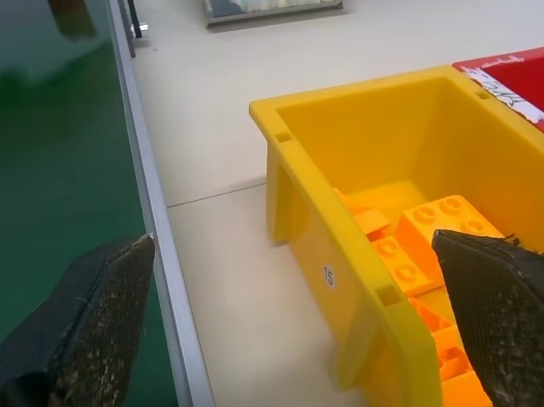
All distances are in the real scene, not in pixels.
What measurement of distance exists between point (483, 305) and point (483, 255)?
0.010 metres

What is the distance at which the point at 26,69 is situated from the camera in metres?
0.238

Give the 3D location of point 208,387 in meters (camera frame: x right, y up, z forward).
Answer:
(-0.018, -0.052, 0.113)

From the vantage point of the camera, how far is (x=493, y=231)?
18.7cm

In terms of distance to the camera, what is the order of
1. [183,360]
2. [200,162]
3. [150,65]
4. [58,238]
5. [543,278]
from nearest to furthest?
[543,278] < [183,360] < [58,238] < [200,162] < [150,65]

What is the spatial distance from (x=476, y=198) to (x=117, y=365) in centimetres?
19.9

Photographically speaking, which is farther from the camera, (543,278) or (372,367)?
(372,367)

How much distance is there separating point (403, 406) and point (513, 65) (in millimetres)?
203

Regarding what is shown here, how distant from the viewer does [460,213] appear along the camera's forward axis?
0.645 ft

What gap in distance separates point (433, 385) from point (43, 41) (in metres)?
0.294

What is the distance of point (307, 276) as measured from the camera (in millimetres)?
212

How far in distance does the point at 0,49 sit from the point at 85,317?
26.9 centimetres

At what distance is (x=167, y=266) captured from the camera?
142 millimetres

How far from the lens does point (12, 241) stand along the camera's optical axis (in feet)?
0.485

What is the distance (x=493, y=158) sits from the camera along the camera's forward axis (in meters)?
0.200

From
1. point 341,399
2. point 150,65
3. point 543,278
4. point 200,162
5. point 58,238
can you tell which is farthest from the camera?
point 150,65

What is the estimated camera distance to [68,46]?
25.9 cm

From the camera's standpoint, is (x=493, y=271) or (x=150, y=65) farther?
(x=150, y=65)

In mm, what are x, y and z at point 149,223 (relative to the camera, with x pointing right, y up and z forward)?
(-47, -8, 155)

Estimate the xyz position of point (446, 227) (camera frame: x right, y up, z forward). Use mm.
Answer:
(81, -11, 192)

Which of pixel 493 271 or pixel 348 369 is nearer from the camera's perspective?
pixel 493 271

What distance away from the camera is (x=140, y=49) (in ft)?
1.348

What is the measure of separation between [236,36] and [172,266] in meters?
0.355
